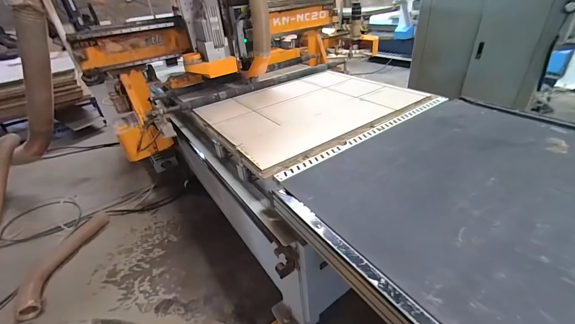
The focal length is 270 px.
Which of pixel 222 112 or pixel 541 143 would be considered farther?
pixel 222 112

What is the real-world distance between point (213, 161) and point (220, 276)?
0.85m

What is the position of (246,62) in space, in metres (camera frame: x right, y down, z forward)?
(-0.328, -0.802, 2.133)

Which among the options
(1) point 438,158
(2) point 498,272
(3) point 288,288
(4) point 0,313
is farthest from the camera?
(4) point 0,313

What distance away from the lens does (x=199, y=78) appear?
2183mm

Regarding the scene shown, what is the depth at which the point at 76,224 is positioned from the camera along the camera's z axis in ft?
7.46

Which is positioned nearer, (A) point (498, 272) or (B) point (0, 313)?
(A) point (498, 272)

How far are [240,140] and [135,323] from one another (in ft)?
4.10

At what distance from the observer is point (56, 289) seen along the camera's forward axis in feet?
5.86

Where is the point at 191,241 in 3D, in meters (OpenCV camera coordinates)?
(-0.717, 0.596, 1.987)

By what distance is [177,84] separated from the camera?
2213 mm

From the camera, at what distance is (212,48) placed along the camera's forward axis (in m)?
1.88

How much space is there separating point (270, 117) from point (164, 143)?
1.01 m

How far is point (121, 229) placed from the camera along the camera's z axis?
7.402 feet

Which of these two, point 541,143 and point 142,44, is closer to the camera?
point 541,143

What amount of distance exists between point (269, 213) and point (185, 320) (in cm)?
92.3

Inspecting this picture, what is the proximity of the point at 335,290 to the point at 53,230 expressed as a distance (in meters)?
2.35

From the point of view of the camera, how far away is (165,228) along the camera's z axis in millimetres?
2186

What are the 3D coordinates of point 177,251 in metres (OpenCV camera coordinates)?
(-0.805, 0.657, 1.941)

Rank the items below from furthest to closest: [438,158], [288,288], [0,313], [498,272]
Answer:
[0,313], [288,288], [438,158], [498,272]

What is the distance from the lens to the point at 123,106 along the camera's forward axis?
2117 mm

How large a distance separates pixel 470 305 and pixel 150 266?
1924 mm

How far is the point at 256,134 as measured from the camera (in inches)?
55.82
